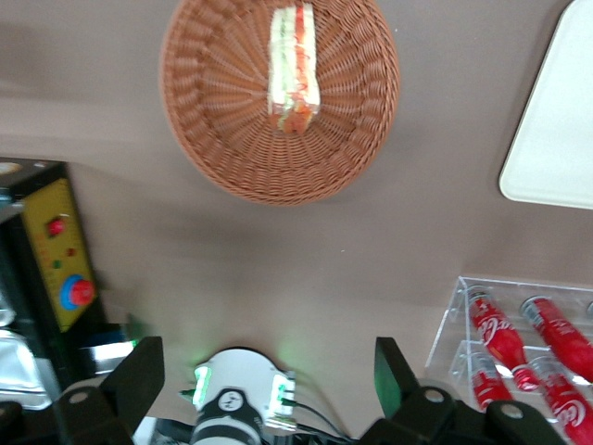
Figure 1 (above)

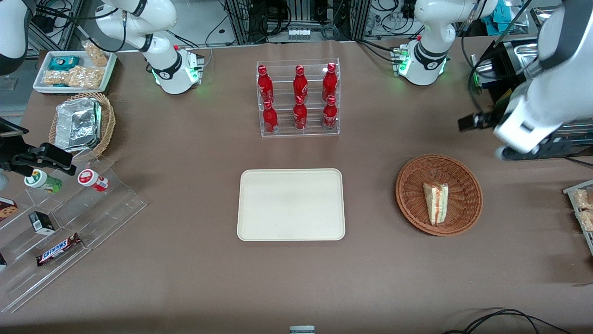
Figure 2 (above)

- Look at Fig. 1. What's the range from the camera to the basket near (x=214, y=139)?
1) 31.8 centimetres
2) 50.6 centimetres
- 2) 50.6 centimetres
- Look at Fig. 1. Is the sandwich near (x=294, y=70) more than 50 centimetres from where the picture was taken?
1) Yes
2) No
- 2) No
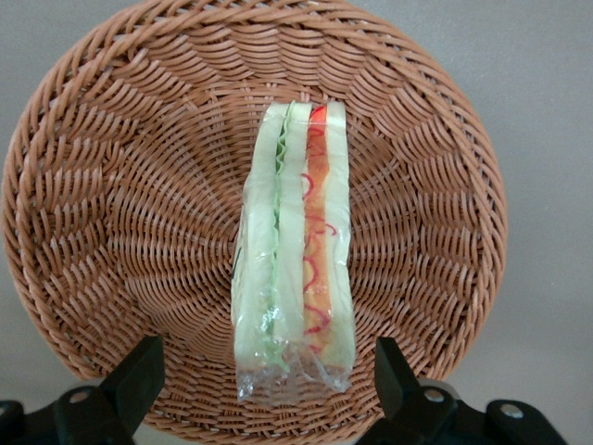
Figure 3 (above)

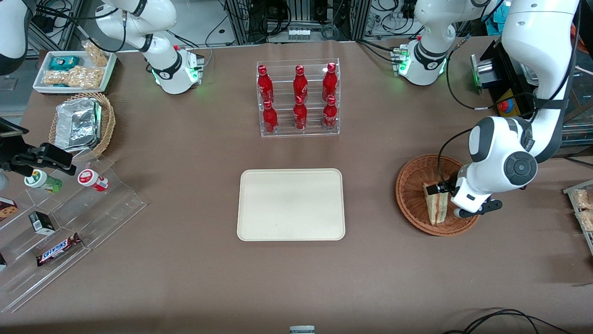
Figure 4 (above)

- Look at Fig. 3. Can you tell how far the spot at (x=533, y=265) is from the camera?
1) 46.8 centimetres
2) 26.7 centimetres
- 2) 26.7 centimetres
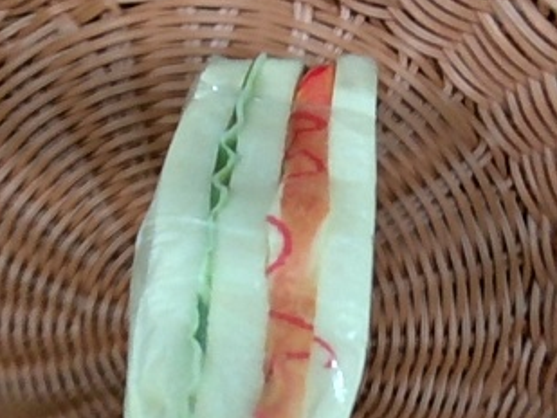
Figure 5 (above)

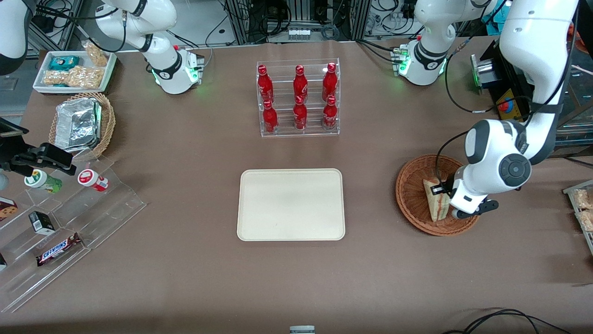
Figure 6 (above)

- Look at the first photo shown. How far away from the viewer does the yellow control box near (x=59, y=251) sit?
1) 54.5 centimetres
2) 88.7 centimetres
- 1) 54.5 centimetres
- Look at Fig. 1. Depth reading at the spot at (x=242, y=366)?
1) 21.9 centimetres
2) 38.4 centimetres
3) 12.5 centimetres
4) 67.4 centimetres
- 4) 67.4 centimetres
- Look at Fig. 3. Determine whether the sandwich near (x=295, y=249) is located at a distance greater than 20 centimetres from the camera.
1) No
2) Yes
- 1) No
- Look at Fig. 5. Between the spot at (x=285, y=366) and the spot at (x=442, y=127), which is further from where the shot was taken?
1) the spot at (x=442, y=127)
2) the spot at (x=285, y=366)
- 1) the spot at (x=442, y=127)
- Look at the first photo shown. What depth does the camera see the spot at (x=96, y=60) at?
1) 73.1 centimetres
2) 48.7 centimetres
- 2) 48.7 centimetres
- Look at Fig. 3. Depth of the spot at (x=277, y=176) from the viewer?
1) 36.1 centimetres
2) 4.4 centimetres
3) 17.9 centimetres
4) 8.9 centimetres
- 3) 17.9 centimetres
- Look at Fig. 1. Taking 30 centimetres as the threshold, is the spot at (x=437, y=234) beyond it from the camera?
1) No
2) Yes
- 2) Yes
